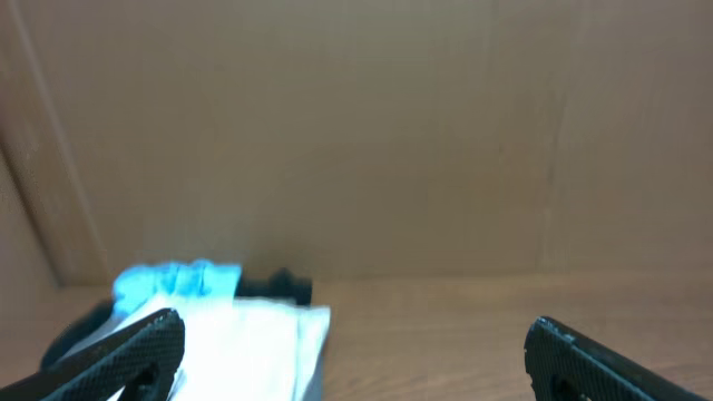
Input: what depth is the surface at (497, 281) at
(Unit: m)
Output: 0.674 m.
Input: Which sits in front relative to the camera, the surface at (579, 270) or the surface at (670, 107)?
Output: The surface at (670, 107).
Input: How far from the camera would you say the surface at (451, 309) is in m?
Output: 0.592 m.
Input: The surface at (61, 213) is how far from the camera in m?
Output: 0.621 m.
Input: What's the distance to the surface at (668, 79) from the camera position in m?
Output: 0.588 m.
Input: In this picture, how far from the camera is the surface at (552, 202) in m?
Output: 0.655 m.
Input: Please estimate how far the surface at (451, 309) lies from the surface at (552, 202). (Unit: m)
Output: 0.272 m.
